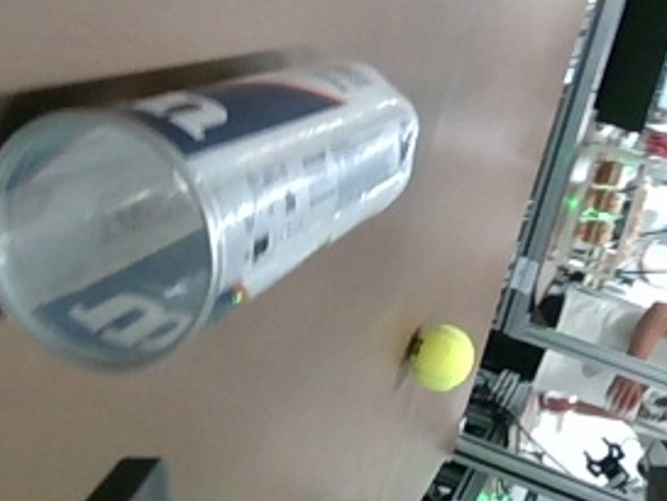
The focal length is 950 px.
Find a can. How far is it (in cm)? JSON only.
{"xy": [125, 270], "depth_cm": 27.7}
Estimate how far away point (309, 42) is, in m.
0.467
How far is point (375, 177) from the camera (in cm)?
39.0
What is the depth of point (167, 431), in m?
0.451
